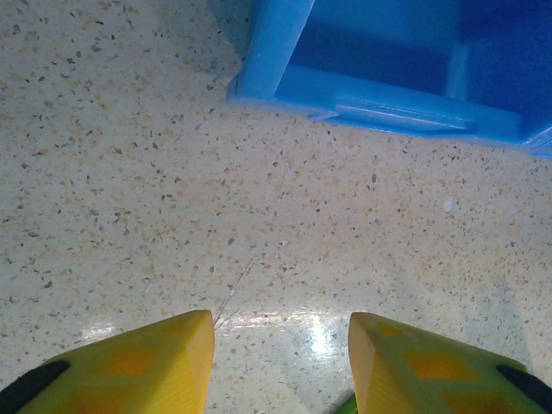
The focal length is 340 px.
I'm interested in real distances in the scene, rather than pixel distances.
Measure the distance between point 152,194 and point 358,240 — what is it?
125 mm

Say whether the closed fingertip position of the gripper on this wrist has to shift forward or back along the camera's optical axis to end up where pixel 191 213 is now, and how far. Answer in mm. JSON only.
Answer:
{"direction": "forward", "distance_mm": 85}

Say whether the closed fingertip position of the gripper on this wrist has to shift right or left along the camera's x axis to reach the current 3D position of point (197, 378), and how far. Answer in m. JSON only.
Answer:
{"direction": "left", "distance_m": 0.020}

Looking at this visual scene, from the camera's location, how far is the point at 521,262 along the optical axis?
0.26 metres

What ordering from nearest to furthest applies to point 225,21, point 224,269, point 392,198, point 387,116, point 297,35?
point 297,35
point 387,116
point 225,21
point 224,269
point 392,198

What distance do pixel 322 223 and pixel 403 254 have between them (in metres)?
0.07

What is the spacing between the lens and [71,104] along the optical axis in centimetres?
15.3

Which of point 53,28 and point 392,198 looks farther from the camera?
point 392,198

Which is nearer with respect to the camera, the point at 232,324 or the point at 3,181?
the point at 3,181

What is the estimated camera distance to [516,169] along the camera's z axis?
24.1 centimetres

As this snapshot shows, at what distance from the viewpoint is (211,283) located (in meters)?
0.19

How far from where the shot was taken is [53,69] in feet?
0.49

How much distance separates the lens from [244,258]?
0.19 m

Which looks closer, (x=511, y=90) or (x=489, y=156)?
(x=511, y=90)

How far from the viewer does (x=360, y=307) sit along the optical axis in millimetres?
221

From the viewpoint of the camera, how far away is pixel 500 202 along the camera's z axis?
242 millimetres

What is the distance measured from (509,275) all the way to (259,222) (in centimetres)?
20.8

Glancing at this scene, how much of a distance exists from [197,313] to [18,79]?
13.8cm

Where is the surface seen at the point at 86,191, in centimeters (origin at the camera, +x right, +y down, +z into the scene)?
(-9.1, -0.7, 16.1)

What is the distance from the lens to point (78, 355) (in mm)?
66

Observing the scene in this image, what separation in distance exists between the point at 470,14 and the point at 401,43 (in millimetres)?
46

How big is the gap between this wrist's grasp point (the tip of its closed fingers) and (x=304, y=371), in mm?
144

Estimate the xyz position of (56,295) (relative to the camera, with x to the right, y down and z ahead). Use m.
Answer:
(-0.109, 0.044, 0.165)

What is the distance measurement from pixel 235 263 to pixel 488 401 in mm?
146

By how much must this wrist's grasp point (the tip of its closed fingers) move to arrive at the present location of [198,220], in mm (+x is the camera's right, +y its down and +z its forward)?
(-42, -27, 86)

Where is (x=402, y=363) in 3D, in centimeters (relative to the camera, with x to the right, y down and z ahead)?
(2.4, 3.0, 6.4)

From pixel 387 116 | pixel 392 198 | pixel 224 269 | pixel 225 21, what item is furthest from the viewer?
pixel 392 198
